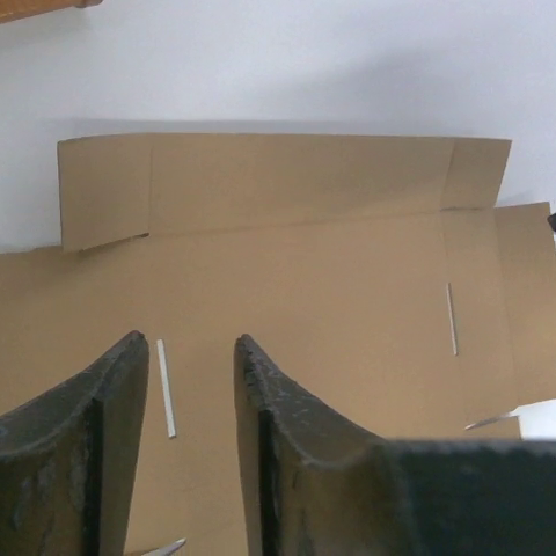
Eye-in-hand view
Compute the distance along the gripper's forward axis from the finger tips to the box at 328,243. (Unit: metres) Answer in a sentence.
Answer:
The gripper's remaining advance to be level with the box at 328,243 is 0.158 meters.
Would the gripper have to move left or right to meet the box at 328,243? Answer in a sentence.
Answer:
The lateral correction needed for the box at 328,243 is to the right.
